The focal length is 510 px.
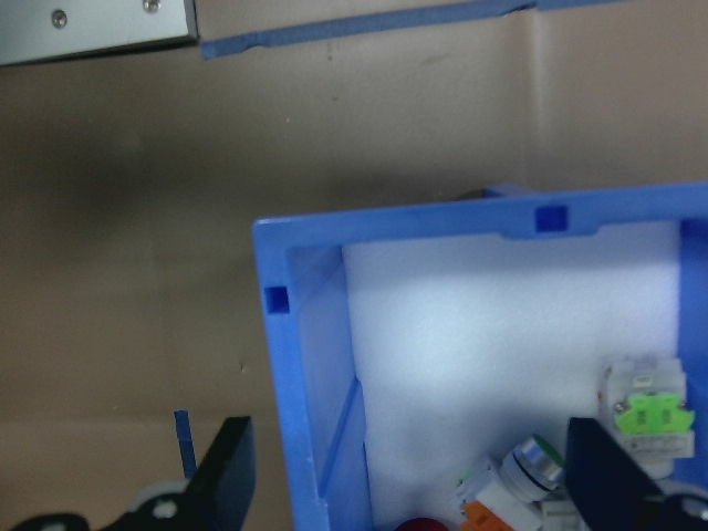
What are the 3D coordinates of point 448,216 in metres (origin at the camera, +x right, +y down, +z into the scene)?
(0.028, -0.016, 0.160)

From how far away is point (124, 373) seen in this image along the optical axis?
1.050ft

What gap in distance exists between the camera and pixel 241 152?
283 millimetres

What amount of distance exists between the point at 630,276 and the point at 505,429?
111mm

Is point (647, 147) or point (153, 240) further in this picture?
point (153, 240)

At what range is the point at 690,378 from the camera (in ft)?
0.871

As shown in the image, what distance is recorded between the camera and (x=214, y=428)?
1.055ft

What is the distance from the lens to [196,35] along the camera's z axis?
27.2 centimetres

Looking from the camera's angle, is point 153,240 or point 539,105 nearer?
point 539,105

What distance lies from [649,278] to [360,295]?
15.6 centimetres

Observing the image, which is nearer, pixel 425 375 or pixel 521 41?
pixel 521 41

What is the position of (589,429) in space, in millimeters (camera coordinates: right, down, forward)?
(59, 42, 130)

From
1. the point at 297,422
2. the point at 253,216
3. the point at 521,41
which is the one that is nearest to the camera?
the point at 297,422

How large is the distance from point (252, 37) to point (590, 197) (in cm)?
19.7

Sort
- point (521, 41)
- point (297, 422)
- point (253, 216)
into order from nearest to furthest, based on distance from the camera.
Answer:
point (297, 422) → point (521, 41) → point (253, 216)

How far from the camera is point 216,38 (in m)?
0.271

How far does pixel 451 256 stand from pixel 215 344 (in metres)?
0.150

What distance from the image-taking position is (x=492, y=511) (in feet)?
0.916

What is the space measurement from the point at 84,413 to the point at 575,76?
351 millimetres

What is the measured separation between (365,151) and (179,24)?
0.116 metres

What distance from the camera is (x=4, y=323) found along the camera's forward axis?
0.322m

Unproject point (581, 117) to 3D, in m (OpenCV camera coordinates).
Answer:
(0.114, -0.076, 0.261)

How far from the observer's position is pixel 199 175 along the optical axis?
0.288 meters
